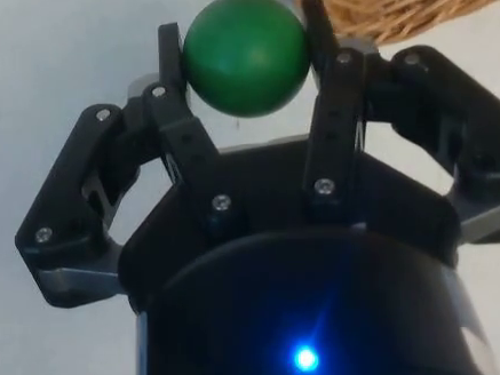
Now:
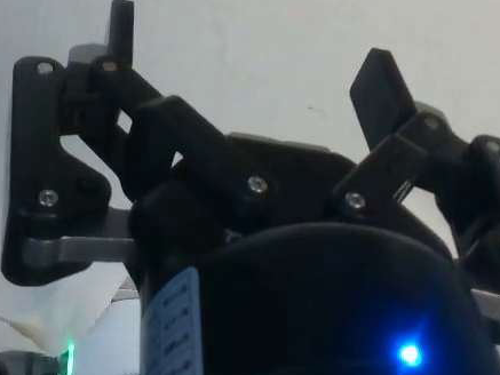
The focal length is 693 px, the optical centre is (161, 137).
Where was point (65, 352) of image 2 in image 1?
out of view
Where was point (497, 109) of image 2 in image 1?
out of view
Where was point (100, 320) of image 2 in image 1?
out of view
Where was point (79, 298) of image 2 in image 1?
out of view
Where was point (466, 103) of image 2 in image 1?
out of view
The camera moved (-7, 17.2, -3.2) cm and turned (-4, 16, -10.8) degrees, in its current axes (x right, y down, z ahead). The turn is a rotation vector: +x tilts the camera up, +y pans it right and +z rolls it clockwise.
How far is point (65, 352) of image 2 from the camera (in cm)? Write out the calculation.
Match in image 1: out of view, so can't triangulate
Depth ≈ 75.3 cm
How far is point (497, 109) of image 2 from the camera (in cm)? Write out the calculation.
Match in image 1: out of view, so can't triangulate
Depth ≈ 61.3 cm
